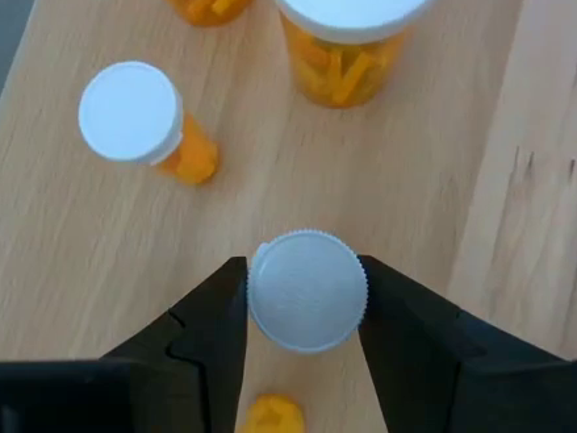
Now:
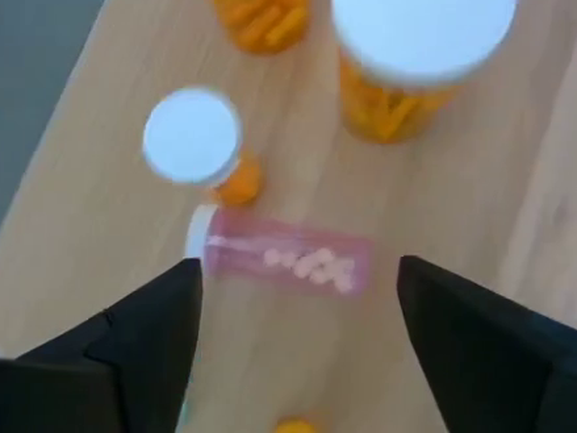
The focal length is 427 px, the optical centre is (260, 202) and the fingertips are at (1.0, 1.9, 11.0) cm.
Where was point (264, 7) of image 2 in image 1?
out of view
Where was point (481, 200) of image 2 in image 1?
[443, 158]
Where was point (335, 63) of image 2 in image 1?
[281, 29]
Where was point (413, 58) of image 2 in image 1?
[352, 12]
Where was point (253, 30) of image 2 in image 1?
[198, 1]
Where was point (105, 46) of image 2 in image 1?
[46, 29]
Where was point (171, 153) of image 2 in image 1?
[108, 132]
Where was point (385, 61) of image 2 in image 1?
[324, 17]
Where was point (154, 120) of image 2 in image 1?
[87, 96]
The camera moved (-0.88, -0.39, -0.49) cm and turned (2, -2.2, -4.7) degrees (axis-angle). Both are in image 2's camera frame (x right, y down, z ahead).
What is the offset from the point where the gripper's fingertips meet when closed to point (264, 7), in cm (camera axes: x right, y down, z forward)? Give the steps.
Same point in image 1: out of view, so can't triangulate
Estimated depth ≈ 16.1 cm
Right of the camera = (x - centre x) · depth / focal length = (264 - 260) · 16.1 / 427 = 0.2 cm
Down from the camera = (y - centre y) · depth / focal length = (7 - 202) · 16.1 / 427 = -7.4 cm
From the fingertips = (right, down, depth) - fingertips = (0.2, -7.4, 16.1) - (1.0, 1.9, 11.0) = (-0.8, -9.3, 5.1) cm
Between the fingers? no
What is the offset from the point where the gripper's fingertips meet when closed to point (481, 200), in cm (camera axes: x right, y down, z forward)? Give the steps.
Same point in image 1: (443, 158)
Lens distortion: small, but the parallax is too slight for a reliable depth
Estimated depth ≈ 15.7 cm
Right of the camera = (x - centre x) · depth / focal length = (481 - 260) · 15.7 / 427 = 8.1 cm
Down from the camera = (y - centre y) · depth / focal length = (200 - 202) · 15.7 / 427 = -0.1 cm
From the fingertips = (right, down, depth) - fingertips = (8.1, -0.1, 15.7) - (1.0, 1.9, 11.0) = (7.1, -2.0, 4.7) cm
Between the fingers? no
